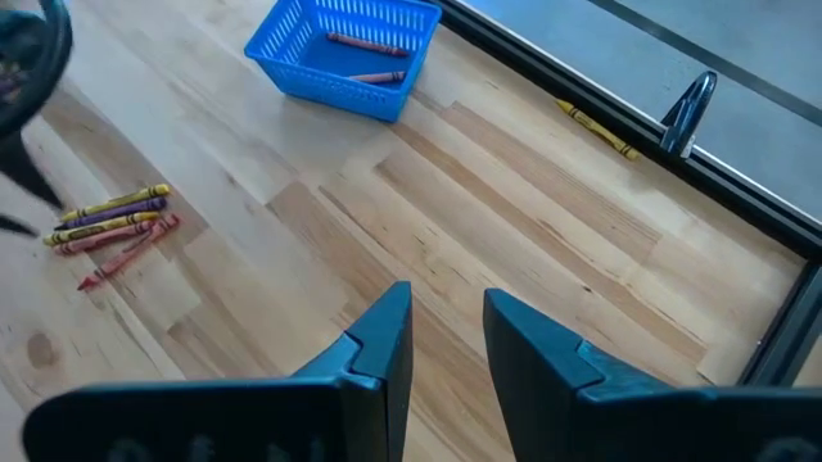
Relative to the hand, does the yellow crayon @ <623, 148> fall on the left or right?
Right
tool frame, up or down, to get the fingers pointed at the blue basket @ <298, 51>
Up
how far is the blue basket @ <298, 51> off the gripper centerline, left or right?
135 millimeters to the left
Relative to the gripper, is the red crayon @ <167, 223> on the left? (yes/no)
Yes
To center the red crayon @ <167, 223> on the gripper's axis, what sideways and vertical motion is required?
229 millimeters to the left, then 65 millimeters down
